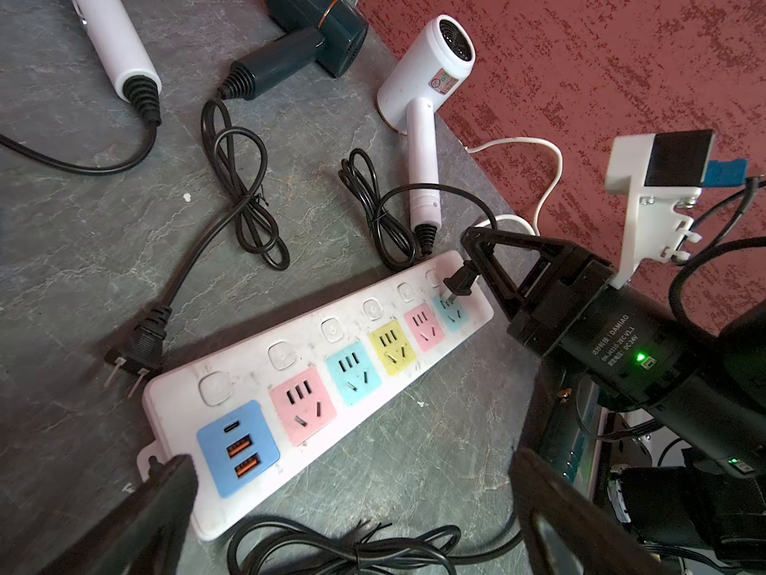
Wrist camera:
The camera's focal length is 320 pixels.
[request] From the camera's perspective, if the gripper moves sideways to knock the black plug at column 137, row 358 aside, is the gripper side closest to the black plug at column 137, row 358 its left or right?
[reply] left
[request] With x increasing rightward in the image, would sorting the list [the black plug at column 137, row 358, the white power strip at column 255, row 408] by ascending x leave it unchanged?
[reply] yes
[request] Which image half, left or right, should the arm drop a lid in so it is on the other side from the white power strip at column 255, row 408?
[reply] right
